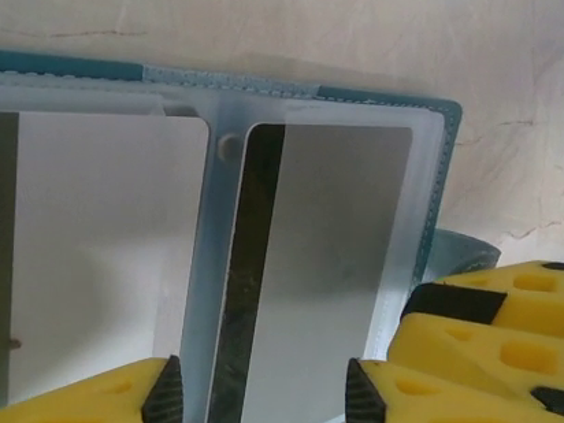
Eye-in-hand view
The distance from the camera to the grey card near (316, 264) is 13.7 centimetres.
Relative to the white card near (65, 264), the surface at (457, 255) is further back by 7.8 centimetres.
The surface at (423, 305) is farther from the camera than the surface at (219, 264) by 2.6 centimetres.
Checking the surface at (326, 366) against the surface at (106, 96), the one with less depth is the surface at (106, 96).
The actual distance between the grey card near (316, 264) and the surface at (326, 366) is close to 3.4 centimetres.
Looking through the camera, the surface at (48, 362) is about 9.4 centimetres away.
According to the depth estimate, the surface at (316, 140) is 12.3 centimetres from the camera.
